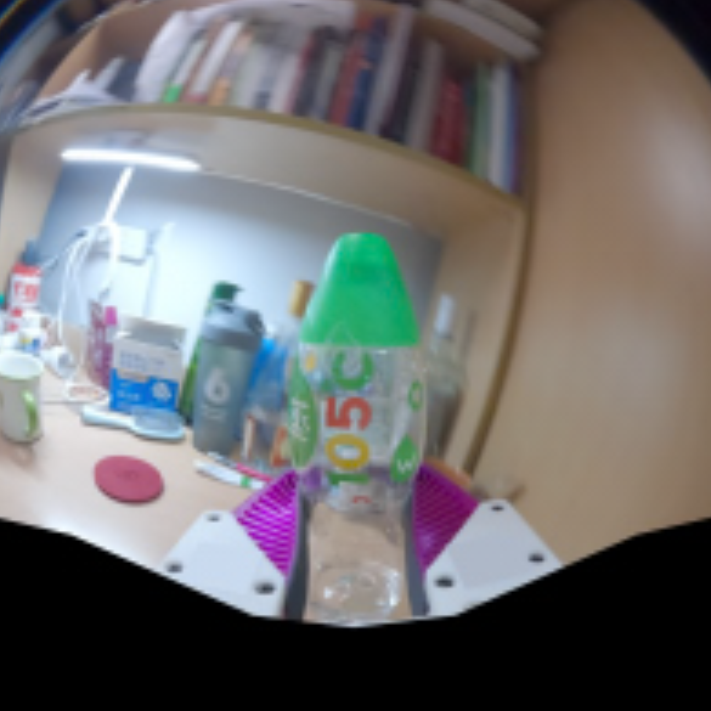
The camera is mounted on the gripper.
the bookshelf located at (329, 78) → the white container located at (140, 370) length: 53.4 cm
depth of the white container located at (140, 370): 42.0 cm
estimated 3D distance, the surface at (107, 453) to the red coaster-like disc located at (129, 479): 6.7 cm
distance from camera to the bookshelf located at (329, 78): 33.1 cm
